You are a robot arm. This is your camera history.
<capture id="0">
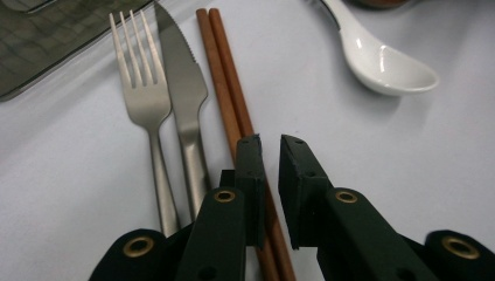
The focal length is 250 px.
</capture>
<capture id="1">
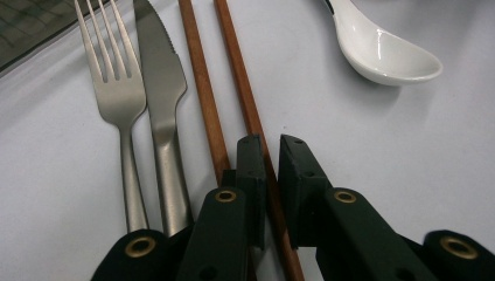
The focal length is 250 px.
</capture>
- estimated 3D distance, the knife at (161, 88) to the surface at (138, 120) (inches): 0.8
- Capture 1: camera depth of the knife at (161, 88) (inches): 5.1
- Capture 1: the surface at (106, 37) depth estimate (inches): 5.8
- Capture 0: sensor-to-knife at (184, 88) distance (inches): 5.7
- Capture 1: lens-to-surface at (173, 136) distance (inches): 4.6
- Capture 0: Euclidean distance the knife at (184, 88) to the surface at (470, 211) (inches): 6.3
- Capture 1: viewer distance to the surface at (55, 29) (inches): 5.5
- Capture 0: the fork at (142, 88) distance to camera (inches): 5.6
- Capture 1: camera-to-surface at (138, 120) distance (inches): 4.8
